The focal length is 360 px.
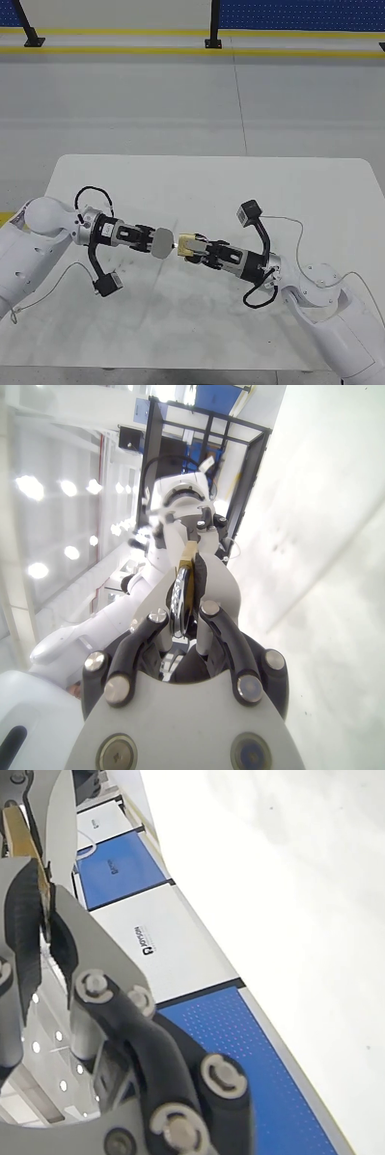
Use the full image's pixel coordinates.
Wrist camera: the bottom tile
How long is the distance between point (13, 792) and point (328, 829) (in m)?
0.189

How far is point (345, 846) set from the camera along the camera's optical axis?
0.239m

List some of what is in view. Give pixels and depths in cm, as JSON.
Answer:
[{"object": "key", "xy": [46, 895], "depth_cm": 11.8}, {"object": "lock", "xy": [14, 832], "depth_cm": 12.4}]

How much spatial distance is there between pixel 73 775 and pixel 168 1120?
0.526ft

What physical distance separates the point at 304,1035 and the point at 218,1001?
241.7 cm

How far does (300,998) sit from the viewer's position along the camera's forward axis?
1.337ft

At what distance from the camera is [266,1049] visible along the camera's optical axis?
2593mm

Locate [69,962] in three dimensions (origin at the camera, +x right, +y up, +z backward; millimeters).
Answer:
(-35, -1, -106)

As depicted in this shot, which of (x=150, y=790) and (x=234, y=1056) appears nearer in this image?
(x=150, y=790)

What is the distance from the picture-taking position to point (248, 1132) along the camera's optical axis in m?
0.079

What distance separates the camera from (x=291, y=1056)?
2.574 metres

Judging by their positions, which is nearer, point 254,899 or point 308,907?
point 308,907

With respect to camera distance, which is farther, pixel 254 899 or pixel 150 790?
pixel 150 790

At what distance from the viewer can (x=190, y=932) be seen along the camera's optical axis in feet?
11.018

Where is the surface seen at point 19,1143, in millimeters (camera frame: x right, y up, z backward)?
(-27, -30, -58)

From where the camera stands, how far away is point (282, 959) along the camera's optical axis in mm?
412

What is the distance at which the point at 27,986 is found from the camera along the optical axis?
10.4cm

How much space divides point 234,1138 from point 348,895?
8.50 inches
